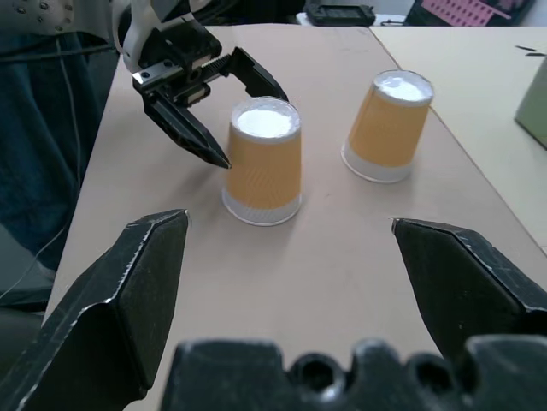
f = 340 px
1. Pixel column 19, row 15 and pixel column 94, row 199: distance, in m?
~0.147 m
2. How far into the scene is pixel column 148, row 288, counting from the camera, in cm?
~6.9 cm
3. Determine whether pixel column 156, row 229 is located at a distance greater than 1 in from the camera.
yep
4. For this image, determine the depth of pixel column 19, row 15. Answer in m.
~0.254 m
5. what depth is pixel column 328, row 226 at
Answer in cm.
~28.9 cm
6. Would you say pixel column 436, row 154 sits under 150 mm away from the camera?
nope
